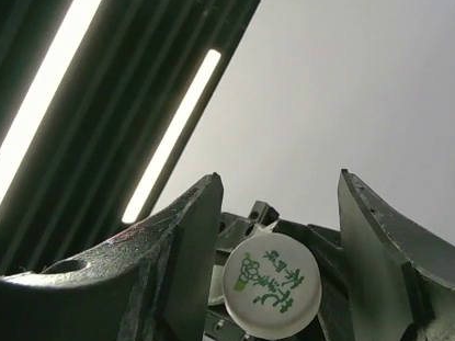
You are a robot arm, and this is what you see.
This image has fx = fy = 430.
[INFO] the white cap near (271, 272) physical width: 0.030 m
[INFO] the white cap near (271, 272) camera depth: 0.130 m
